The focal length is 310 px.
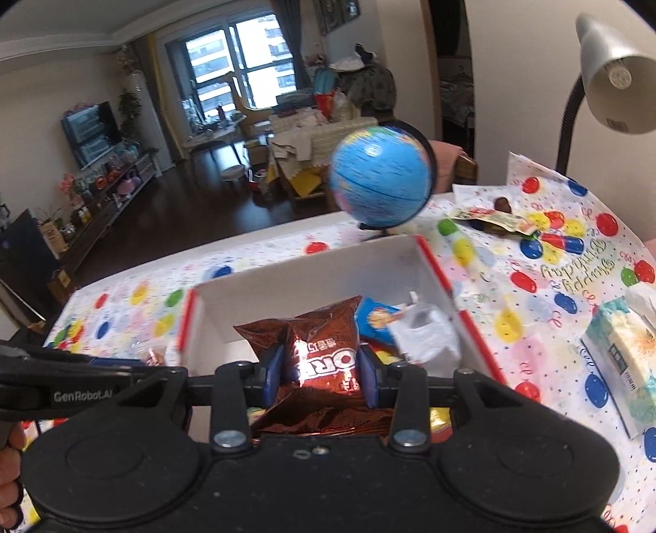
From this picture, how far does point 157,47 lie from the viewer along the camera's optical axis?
3175mm

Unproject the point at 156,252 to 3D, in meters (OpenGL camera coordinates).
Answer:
(-1.335, 0.219, -2.203)

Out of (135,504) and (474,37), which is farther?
(474,37)

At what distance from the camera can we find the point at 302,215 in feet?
6.862

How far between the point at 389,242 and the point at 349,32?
274.2cm

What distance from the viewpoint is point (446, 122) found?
9.834 ft

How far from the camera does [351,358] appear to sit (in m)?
0.133

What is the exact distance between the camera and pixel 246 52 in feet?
11.875

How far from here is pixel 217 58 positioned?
11.878 ft

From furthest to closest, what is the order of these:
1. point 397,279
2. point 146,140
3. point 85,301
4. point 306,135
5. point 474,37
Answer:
point 146,140
point 306,135
point 474,37
point 85,301
point 397,279

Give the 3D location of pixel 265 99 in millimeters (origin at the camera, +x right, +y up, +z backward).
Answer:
(-880, 2839, -4159)

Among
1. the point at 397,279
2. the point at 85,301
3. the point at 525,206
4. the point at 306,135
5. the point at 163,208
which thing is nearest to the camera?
the point at 397,279

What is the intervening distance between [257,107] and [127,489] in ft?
16.578

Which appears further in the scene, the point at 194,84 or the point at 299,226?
the point at 194,84

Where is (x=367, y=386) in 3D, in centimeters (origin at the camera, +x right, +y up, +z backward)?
(1.7, -4.0, -10.9)

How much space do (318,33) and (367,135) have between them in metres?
4.521

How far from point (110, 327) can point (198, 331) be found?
325 millimetres

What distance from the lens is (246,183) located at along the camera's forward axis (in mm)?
2850

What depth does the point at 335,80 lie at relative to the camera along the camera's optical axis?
255.3 cm

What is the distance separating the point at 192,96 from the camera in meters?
3.937

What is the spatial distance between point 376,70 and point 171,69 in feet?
12.519

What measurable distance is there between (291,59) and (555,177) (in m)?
4.693

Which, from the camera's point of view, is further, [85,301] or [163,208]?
[163,208]
